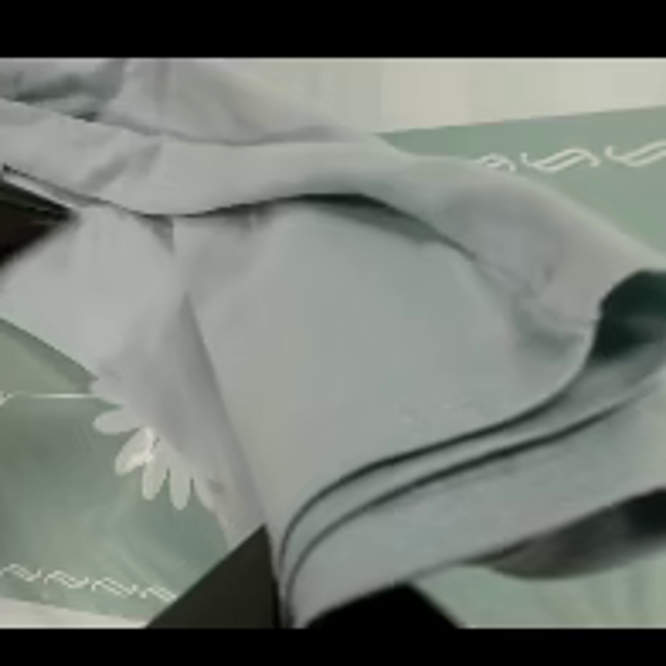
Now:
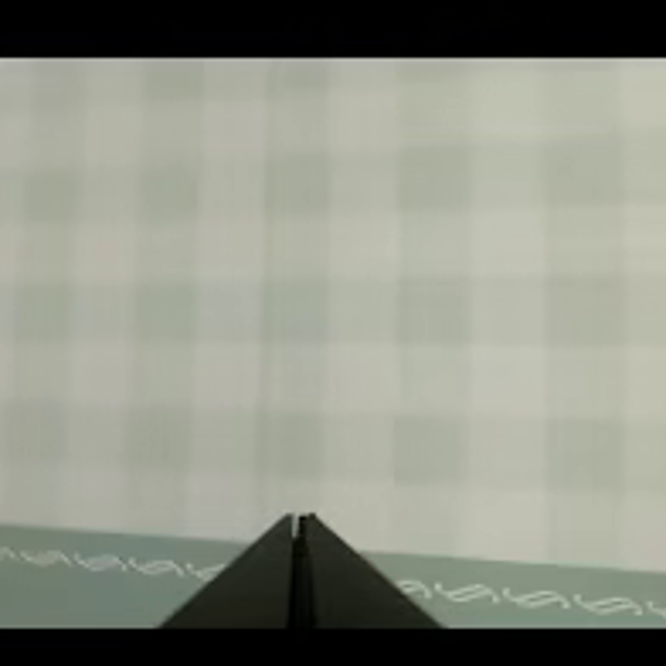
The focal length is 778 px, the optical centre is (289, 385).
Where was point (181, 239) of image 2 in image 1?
out of view
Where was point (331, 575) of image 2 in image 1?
on the gripper
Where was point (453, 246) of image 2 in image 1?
out of view
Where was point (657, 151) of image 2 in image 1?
out of view
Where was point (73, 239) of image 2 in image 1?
out of view
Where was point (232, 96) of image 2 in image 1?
out of view
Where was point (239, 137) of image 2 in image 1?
out of view
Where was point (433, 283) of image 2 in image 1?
out of view
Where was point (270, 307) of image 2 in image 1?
out of view
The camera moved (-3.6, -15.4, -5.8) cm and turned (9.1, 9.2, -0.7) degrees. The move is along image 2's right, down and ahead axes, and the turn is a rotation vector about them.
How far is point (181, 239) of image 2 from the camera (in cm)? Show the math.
Match in image 1: out of view, so can't triangulate
Estimated depth ≈ 46.7 cm
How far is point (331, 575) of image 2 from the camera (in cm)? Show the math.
Match in image 1: it moves with the camera, so can't triangulate
Estimated depth ≈ 15.4 cm
